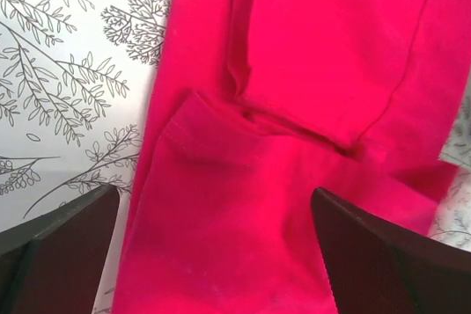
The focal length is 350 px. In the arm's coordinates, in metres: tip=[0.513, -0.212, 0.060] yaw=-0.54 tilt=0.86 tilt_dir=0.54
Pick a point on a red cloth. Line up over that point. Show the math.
Red cloth: pixel (332, 92)
Going straight down, the gripper lands at: (188, 182)
Offset right in the picture ≈ 0.088 m
Offset up in the picture ≈ 0.044 m
Picture right, in the arm's axes = (cos(yaw), sin(yaw)) = (cos(-0.54), sin(-0.54)) = (0.858, -0.514)
Picture up, in the arm's axes = (-sin(yaw), cos(yaw)) = (0.514, 0.858)
Move = offset right × picture right + offset up × picture up = 0.088 × (0.858, -0.514) + 0.044 × (0.514, 0.858) = (0.098, -0.007) m
Goal = tip + move = (0.513, -0.212) + (0.098, -0.007) = (0.611, -0.219) m
Length of the move = √(0.098² + (-0.007)²) = 0.098 m
Lined up to begin with (within 0.02 m)? 0.098 ≥ 0.02, so no
